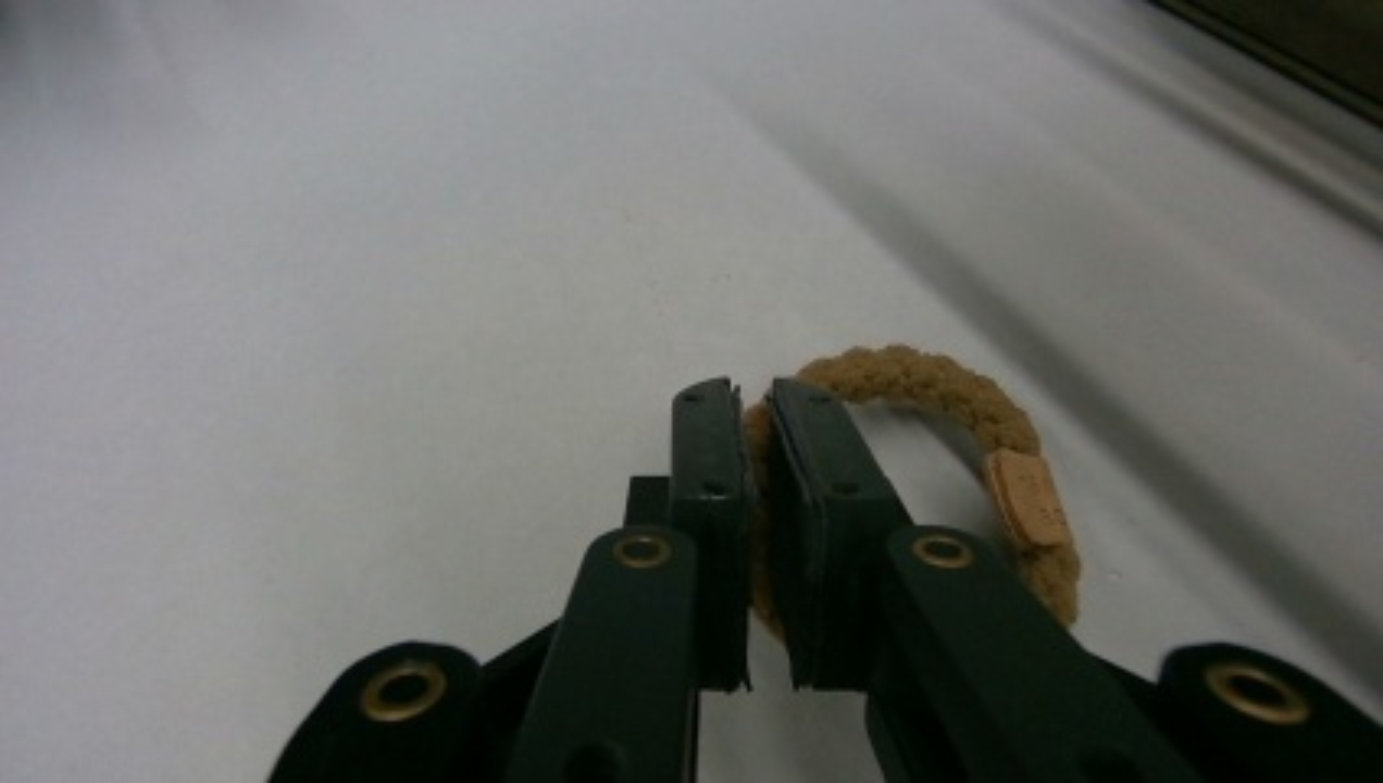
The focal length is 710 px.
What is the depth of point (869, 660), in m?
0.074
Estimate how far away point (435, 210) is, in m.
0.167
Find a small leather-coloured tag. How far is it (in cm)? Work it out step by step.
Location: (1019, 481)
Edges: (1009, 450), (1040, 543)
Apparent size = √((1040 - 1009)² + (543 - 450)²) = 98 px
Actual size ≈ 1.2 cm
Depth = focal length × actual size / apparent size = 710 × 1.2 / 98 = 8.7 cm
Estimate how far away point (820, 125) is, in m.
0.164
